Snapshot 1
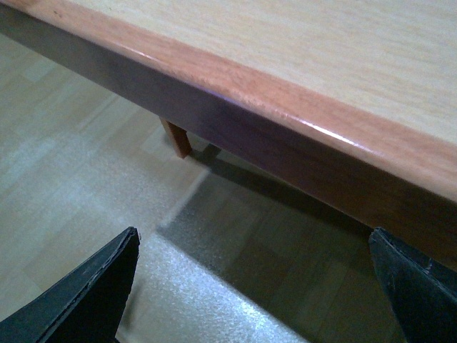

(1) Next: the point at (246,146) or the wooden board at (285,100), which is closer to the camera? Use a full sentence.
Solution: Of the point at (246,146) and the wooden board at (285,100), the shallower in depth is the wooden board at (285,100).
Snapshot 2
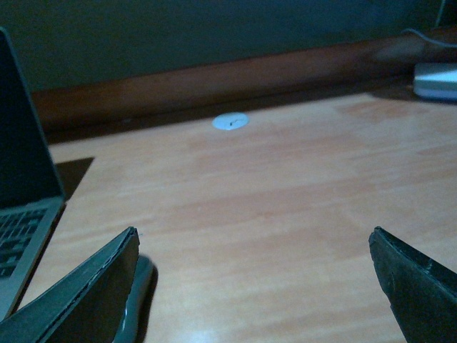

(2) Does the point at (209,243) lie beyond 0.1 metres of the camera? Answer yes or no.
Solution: Yes.
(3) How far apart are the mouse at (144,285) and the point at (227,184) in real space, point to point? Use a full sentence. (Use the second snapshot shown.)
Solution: As the crow flies, the mouse at (144,285) to the point at (227,184) is 0.181 metres.
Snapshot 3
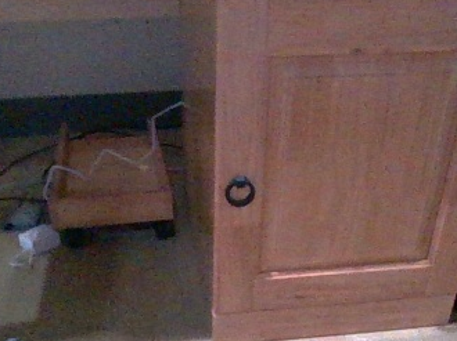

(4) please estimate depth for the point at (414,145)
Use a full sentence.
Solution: From the lens, the point at (414,145) is about 0.777 metres away.
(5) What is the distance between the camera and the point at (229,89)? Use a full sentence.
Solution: Seen from the camera, the point at (229,89) lies at a depth of 0.705 metres.
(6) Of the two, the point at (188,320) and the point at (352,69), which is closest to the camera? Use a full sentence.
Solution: Between the point at (188,320) and the point at (352,69), the one that comes first in depth is the point at (352,69).
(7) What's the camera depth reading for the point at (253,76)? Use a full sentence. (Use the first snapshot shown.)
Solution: The camera is separated from the point at (253,76) by 0.124 metres.
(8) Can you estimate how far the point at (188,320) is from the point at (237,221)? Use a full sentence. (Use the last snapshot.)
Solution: The estimated distance from the point at (188,320) to the point at (237,221) is 0.271 metres.
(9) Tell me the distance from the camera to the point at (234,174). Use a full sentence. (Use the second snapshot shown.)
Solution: Measured from the camera, the point at (234,174) is 0.399 metres away.
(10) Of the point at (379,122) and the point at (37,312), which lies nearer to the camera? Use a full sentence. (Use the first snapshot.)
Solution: Of the point at (379,122) and the point at (37,312), the shallower in depth is the point at (37,312).
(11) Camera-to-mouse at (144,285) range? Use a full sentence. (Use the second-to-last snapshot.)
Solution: The mouse at (144,285) appears at a camera distance of 0.233 metres.
